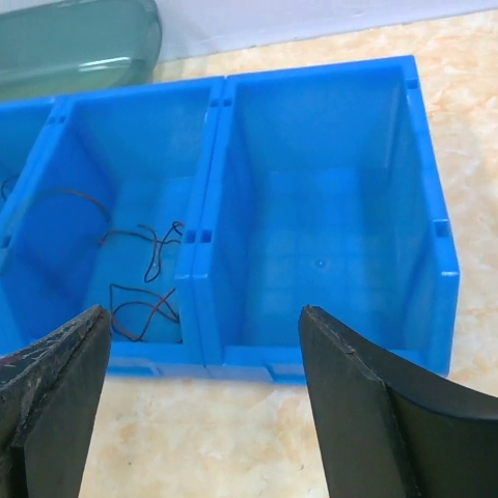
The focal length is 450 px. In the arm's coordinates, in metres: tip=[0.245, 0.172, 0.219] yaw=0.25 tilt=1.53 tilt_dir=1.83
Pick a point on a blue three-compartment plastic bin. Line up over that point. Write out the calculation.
Blue three-compartment plastic bin: pixel (228, 197)
Where the gripper would land: (278, 461)
Gap right in the picture ≈ -0.012 m
Gap up in the picture ≈ 0.161 m
Picture right, in the arm's axes = (cos(yaw), sin(yaw)) = (cos(0.25), sin(0.25)) = (0.969, 0.247)
Picture up, in the arm's axes = (-sin(yaw), cos(yaw)) = (-0.247, 0.969)
Move = gap right × picture right + gap up × picture up = -0.012 × (0.969, 0.247) + 0.161 × (-0.247, 0.969) = (-0.051, 0.153) m
New position = tip + move = (0.245, 0.172) + (-0.051, 0.153) = (0.194, 0.325) m
Distance to move = √((-0.051)² + 0.153²) = 0.161 m
Already lined up (within 0.02 m)? 0.161 ≥ 0.02, so no
